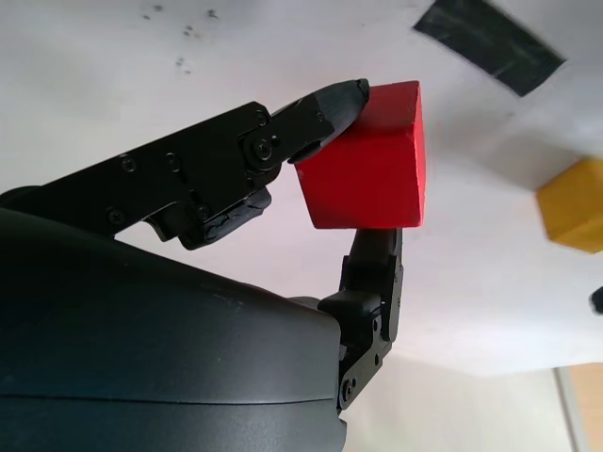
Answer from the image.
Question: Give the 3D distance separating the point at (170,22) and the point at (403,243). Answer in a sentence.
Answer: The distance is about 10.9in.

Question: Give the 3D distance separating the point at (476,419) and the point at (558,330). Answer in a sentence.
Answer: The distance is about 20.5in.

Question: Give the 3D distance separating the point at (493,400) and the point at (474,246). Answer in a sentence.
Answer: The distance is about 30.9in.

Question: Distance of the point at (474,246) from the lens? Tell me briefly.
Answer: About 14.4in from the camera.

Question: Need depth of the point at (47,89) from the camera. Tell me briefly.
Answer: 10.1in or so.

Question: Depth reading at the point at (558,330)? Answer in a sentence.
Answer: The depth is 20.2in.

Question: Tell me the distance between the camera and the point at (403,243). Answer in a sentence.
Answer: The depth is 14.8in.

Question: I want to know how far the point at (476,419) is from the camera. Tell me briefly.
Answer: Approximately 35.8in.

